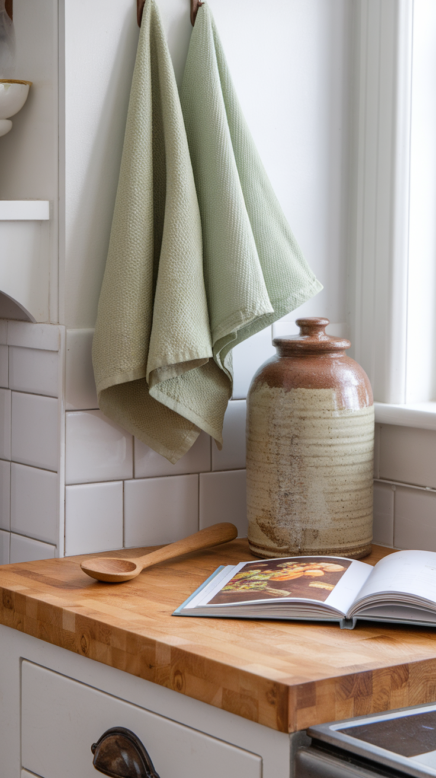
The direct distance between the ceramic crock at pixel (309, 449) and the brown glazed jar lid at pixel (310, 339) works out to 0.17 m.
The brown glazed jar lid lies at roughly 2.07 m from the camera.
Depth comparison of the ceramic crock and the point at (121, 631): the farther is the ceramic crock.
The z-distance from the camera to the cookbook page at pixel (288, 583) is 1.86 m.
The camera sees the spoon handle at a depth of 2.06 m.
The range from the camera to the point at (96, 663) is 1.79 m.
